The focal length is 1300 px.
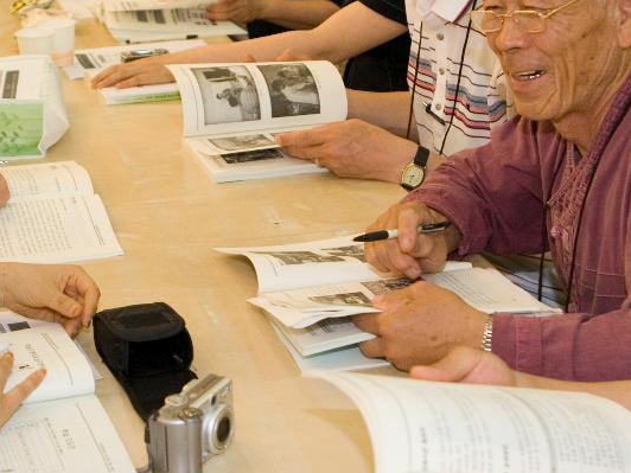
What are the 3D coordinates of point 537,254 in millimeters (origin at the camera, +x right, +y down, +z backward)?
(346, 27, -2024)

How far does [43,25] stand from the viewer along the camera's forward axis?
9.69 ft

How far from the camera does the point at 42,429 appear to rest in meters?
1.37

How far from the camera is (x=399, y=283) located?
1753 mm

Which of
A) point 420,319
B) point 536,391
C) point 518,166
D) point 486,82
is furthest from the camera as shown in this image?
point 486,82

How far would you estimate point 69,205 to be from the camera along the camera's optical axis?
2063 millimetres

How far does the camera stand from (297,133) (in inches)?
89.4

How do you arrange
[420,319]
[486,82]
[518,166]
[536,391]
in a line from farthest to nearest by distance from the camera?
[486,82] → [518,166] → [420,319] → [536,391]

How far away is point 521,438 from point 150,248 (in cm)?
93

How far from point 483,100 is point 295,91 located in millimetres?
361

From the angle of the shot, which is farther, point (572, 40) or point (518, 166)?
point (518, 166)

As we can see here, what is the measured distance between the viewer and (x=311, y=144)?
2.24m

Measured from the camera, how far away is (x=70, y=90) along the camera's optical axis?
2.74 m

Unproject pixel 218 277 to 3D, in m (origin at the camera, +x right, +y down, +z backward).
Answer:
(-0.13, 0.06, -1.80)

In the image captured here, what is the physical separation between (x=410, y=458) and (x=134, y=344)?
0.53 meters

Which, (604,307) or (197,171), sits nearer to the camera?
(604,307)

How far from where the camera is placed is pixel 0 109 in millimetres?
2325

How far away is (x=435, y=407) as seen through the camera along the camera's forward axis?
109 cm

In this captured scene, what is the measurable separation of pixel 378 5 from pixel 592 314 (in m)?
1.32

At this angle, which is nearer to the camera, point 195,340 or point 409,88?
point 195,340

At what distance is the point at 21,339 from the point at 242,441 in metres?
0.33

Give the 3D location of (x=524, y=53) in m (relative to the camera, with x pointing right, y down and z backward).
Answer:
(0.27, -0.24, -1.67)

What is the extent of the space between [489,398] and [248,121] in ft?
4.53
